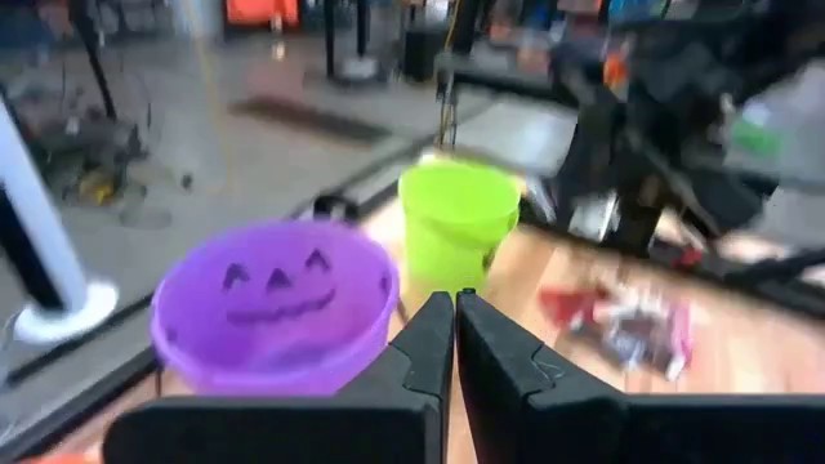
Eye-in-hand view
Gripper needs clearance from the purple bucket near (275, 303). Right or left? right
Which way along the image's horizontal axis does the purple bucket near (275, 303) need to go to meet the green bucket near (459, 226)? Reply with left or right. right
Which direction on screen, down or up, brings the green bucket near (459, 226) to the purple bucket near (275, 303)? down
